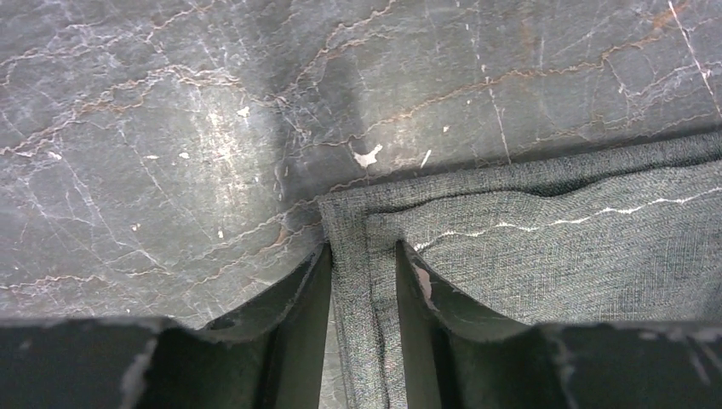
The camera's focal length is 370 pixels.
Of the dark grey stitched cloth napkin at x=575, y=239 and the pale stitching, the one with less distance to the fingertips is the pale stitching.
